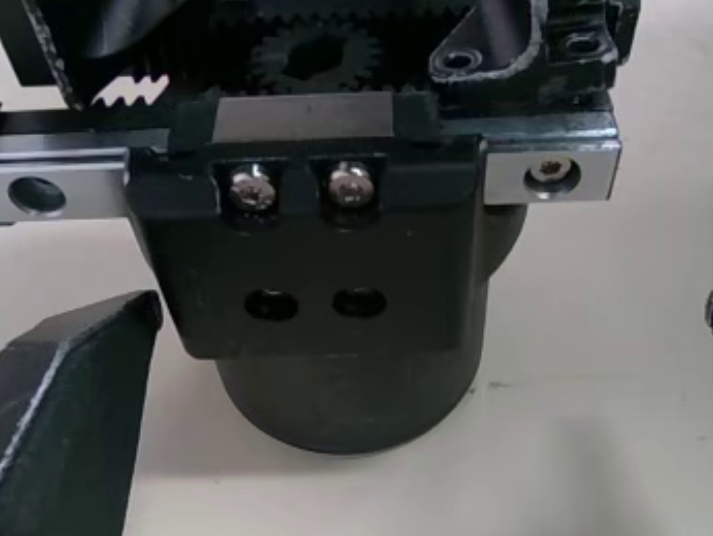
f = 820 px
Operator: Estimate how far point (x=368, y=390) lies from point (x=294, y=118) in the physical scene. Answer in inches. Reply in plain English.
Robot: Point (x=368, y=390) lies at a distance from point (x=294, y=118) of about 1.8 inches.
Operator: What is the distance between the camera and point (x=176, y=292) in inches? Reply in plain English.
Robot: By my estimate, point (x=176, y=292) is 3.8 inches from the camera.
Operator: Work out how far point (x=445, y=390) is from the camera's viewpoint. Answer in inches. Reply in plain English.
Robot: Point (x=445, y=390) is at a depth of 4.9 inches.
